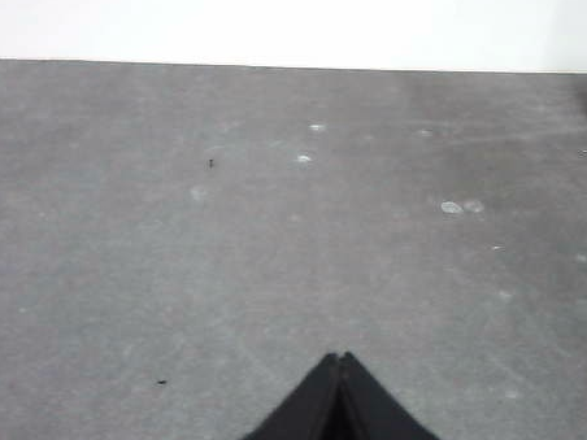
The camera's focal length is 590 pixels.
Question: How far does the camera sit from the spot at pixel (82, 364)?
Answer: Approximately 29.1 centimetres.

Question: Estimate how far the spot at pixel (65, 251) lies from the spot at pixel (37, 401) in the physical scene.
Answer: roughly 12.2 centimetres

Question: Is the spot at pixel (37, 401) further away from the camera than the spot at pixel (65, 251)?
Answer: No.

